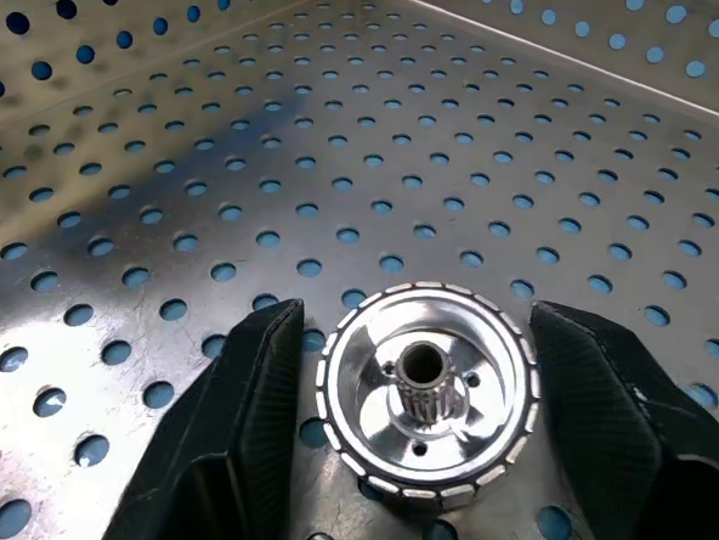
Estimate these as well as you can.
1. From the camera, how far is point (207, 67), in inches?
7.1
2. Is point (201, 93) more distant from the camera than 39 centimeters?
nope
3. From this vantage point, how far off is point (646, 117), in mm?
175
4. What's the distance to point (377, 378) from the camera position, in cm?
8.9
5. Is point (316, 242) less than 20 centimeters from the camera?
yep
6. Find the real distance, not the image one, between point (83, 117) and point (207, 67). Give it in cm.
4.9
